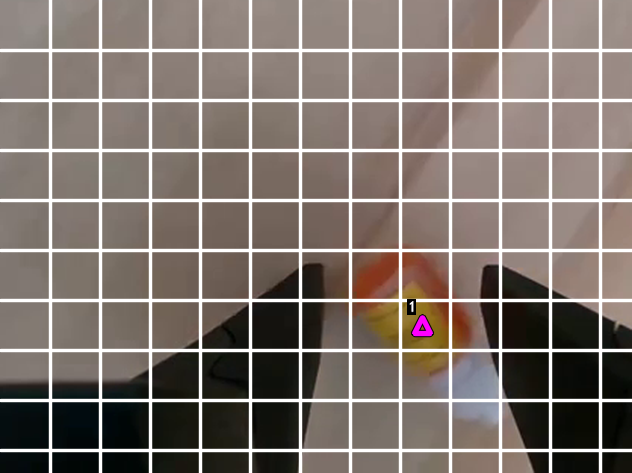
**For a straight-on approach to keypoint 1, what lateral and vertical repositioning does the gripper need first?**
right 0.1 in, then down 0.0 in

